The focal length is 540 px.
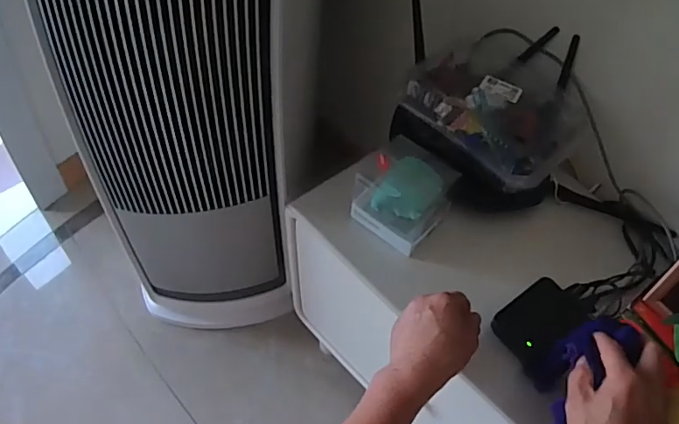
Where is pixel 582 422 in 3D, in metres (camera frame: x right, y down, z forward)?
(0.196, 0.171, 0.382)

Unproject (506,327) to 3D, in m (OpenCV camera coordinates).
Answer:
(0.185, 0.127, 0.566)

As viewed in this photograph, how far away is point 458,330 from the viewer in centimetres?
47.9

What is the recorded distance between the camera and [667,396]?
15.43 inches

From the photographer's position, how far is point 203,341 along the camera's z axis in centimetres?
98.0

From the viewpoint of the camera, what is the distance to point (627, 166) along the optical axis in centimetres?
64.5

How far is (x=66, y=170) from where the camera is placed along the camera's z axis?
1198 millimetres

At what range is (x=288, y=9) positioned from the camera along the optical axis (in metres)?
0.560

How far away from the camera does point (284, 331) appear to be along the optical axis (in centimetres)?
100.1

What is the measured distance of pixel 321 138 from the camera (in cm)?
92.7

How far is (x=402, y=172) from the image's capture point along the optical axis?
604 millimetres

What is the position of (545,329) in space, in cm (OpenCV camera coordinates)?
(22.9, 12.9, 55.8)
